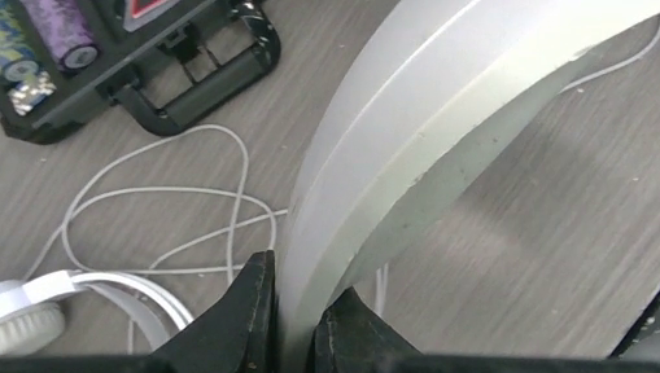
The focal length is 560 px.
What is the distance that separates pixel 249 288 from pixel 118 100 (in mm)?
390

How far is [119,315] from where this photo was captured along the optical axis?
18.72 inches

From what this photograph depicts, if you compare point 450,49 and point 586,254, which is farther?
point 586,254

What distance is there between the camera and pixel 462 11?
0.303 ft

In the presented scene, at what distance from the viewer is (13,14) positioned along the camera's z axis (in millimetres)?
461

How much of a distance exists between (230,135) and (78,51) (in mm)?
139

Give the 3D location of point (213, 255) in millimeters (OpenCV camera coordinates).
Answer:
(-99, 59, 467)

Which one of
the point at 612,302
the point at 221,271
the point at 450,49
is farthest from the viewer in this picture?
the point at 221,271

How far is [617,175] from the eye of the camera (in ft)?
1.411

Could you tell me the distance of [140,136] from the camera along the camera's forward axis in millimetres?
490

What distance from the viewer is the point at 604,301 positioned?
1.385 ft

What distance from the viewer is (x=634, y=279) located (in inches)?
16.56

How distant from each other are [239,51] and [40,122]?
0.572 feet

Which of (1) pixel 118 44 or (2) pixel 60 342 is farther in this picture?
(2) pixel 60 342

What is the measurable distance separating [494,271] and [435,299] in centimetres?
5.0

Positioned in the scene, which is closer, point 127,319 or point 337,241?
point 337,241

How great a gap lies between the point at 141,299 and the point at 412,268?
0.232 metres

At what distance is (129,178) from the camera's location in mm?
487

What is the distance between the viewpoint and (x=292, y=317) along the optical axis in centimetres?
10.2

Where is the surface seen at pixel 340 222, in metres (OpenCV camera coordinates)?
(0.002, 0.006, 0.095)

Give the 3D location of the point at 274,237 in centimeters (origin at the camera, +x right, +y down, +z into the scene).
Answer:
(-4.6, 4.2, 45.3)

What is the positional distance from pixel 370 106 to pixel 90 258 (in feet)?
1.488

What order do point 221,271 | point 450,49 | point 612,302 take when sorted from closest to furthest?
point 450,49 → point 612,302 → point 221,271
